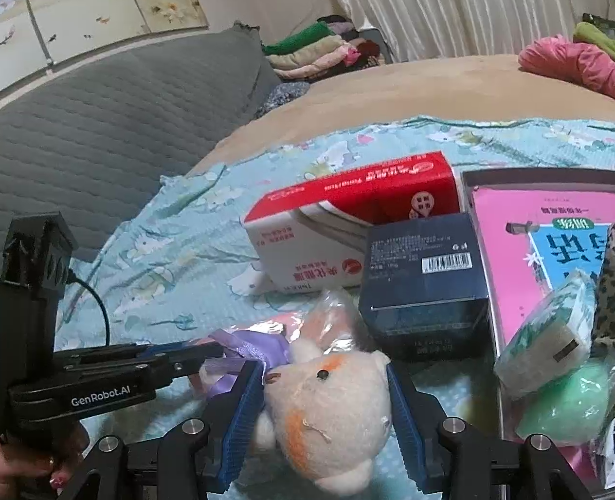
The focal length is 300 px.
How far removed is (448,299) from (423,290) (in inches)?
0.62

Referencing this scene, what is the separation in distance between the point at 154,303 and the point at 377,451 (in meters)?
0.363

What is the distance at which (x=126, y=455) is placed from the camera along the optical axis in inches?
2.22

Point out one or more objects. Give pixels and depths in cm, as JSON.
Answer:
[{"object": "purple ribbon", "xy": [265, 349], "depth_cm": 12.8}, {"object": "dark blue box", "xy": [424, 292], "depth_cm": 15.3}, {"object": "bag", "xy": [570, 404], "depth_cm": 8.5}, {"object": "pink book", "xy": [526, 229], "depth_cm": 22.5}, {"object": "grey tray", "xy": [546, 175], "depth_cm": 24.6}, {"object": "tissue pack", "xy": [550, 341], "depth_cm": 9.2}]

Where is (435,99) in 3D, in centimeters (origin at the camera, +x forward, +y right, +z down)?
(64.1, 30.9, -38.9)

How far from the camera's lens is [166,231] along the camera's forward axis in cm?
54.1

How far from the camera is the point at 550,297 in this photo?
118 mm

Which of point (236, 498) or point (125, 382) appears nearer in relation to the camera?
point (125, 382)

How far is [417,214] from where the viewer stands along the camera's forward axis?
208 mm

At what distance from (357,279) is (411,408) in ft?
0.592

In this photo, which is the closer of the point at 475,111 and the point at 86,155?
the point at 475,111

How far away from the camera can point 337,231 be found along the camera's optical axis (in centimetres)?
23.3

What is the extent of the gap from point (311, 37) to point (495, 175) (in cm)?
181.9

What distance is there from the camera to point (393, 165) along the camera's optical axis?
23.6cm

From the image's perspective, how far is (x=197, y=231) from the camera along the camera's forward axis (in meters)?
0.497

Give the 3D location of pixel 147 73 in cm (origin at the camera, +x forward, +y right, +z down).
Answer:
(84.4, -58.2, -65.9)

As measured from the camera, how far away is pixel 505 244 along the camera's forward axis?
0.223 m

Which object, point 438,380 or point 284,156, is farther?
point 284,156
